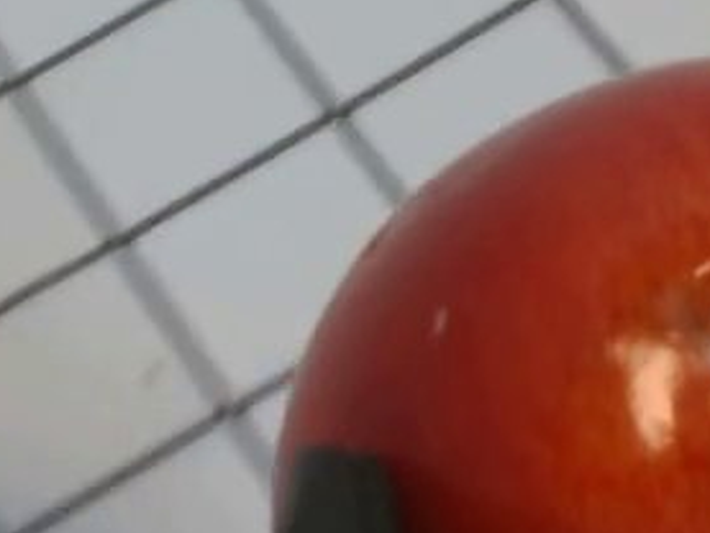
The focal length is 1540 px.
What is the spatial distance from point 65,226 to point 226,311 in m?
0.04

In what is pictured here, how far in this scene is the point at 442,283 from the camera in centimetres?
12.4

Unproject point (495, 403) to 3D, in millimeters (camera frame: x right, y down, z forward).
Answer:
(10, 10, 116)

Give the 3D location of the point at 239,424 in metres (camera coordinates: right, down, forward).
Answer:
(-0.021, 0.028, 0.277)

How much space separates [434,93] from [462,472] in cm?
18.4

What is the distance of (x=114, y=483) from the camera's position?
0.28m

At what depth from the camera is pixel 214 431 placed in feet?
0.91

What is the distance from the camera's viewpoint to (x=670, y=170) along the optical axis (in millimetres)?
125

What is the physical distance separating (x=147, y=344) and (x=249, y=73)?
0.06 meters

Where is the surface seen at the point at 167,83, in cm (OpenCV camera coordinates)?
(-3.6, -3.6, 29.7)

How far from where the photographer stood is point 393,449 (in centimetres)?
12.0

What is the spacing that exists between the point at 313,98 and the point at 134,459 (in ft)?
0.25

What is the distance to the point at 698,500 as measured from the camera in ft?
0.36

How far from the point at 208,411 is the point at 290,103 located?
0.06m

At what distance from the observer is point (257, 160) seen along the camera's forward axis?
11.48 inches

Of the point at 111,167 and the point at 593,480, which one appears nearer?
the point at 593,480

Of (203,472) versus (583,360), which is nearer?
(583,360)

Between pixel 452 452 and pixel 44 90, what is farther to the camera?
pixel 44 90

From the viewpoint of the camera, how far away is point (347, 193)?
28.8 cm

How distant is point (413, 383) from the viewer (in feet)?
0.40

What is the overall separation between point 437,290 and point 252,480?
0.513 feet
